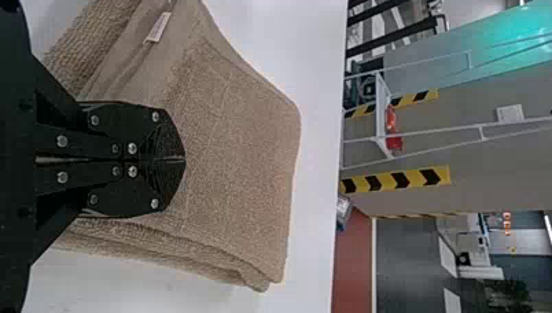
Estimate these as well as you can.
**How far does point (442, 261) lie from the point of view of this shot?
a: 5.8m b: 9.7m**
a: 5.8m

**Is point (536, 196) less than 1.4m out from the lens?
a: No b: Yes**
a: No

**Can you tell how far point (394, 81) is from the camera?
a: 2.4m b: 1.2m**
a: 2.4m

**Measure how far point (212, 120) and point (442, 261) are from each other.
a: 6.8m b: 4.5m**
a: 6.8m

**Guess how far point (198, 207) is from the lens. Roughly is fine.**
0.2m

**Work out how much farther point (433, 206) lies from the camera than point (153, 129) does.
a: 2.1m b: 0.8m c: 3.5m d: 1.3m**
a: 2.1m

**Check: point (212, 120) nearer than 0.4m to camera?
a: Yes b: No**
a: Yes

